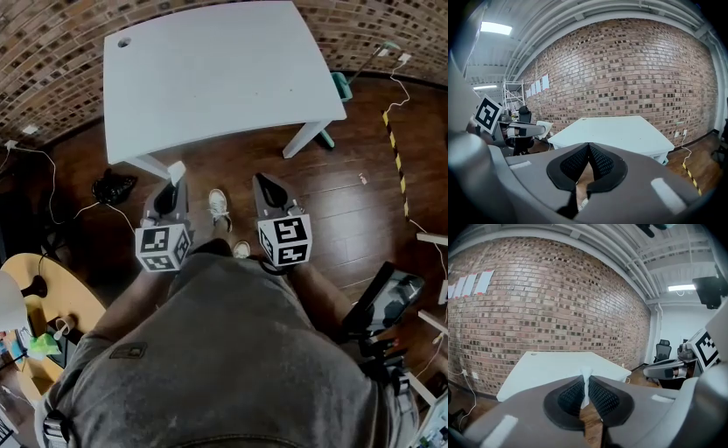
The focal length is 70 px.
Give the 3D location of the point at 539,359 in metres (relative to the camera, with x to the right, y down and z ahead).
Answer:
(-0.384, 0.189, 0.489)

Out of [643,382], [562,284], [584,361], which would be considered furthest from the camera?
[643,382]

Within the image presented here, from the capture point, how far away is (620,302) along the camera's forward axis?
1.30m

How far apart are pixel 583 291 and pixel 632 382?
7.030ft

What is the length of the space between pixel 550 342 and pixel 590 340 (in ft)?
1.72

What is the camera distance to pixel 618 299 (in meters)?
1.26

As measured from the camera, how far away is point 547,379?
0.30 meters

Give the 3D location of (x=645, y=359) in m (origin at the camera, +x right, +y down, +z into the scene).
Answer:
(2.463, 0.995, 2.546)

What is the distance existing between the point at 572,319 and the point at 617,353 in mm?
1098

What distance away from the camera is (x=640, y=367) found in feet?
7.65

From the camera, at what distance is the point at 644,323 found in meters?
2.08

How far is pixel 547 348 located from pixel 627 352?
5.518 feet

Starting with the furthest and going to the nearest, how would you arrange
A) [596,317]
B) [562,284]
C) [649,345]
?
[649,345]
[596,317]
[562,284]

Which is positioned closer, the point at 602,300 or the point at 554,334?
the point at 554,334

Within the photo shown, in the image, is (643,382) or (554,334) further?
(643,382)

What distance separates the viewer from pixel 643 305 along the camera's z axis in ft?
6.59

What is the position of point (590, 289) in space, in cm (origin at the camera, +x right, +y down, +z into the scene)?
(4.8, -65.6, 93.6)

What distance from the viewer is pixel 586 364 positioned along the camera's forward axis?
22.00 inches

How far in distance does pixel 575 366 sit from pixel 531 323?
0.61m

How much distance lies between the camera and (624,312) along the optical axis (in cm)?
139.0

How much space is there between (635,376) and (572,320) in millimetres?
2204

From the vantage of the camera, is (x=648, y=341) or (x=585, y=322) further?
(x=648, y=341)

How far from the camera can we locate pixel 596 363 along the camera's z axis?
615 mm
